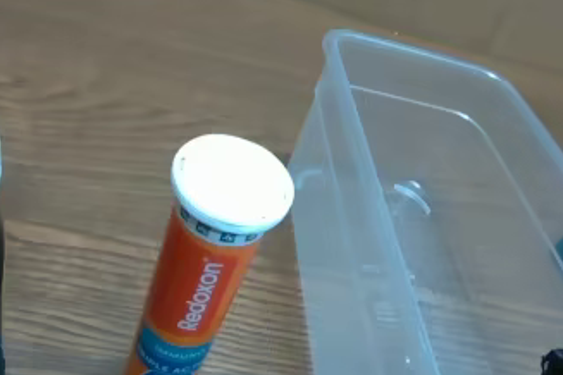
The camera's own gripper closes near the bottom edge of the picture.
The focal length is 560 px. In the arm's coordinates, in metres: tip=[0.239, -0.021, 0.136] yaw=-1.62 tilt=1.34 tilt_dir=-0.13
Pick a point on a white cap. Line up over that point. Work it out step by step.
White cap: pixel (233, 183)
Where the gripper would land: below the image
Gap right in the image ~ -0.005 m
Gap up in the image ~ 0.061 m
Image right, in the arm's axes = (cos(yaw), sin(yaw)) = (cos(-1.62), sin(-1.62)) = (-0.049, -0.999)
Image up, in the arm's axes = (-sin(yaw), cos(yaw)) = (0.999, -0.049)
Move = gap right * image right + gap up * image up = -0.005 * (-0.049, -0.999) + 0.061 * (0.999, -0.049) = (0.061, 0.002) m
New position = tip + move = (0.239, -0.021) + (0.061, 0.002) = (0.300, -0.019) m
Length of the move = sqrt(0.061**2 + 0.002**2) = 0.061 m
Already lined up (within 0.02 m)? 0.061 >= 0.02, so no
